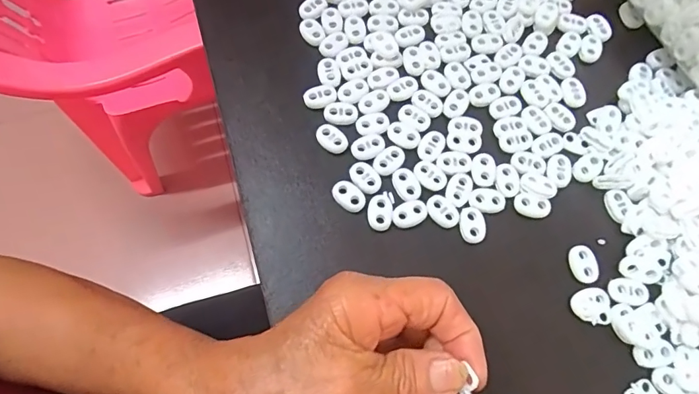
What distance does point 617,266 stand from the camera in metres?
0.27

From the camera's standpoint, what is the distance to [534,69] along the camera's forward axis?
31.7 cm

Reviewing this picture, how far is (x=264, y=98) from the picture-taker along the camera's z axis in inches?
12.12

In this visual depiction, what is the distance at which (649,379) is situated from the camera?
0.25 m

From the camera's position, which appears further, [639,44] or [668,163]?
[639,44]

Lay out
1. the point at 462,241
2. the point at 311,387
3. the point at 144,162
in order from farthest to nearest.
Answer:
1. the point at 144,162
2. the point at 462,241
3. the point at 311,387

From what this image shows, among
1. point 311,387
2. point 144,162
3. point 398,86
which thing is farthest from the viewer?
point 144,162

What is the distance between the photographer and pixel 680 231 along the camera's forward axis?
0.882ft

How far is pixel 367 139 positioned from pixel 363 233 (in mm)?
62

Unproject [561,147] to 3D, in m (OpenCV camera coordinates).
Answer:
(0.140, -0.033, 0.298)

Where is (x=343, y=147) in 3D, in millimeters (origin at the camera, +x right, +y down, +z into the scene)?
(-4, -32, 293)

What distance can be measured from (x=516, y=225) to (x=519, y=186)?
2.6 cm

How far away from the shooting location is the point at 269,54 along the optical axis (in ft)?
1.06

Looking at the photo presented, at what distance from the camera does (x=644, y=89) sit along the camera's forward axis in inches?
12.05

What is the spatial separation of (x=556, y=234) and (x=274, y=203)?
0.18 meters

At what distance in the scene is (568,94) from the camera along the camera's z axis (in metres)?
0.31

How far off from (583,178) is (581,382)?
4.88 inches

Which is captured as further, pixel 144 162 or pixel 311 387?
pixel 144 162

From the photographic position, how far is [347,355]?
17.6 cm

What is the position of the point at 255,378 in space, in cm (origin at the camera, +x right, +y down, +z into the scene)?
(-3.7, 7.1, 17.8)

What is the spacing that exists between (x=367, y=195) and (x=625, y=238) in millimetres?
163

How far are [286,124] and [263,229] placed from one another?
7.4 cm

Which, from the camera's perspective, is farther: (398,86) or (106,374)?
(398,86)
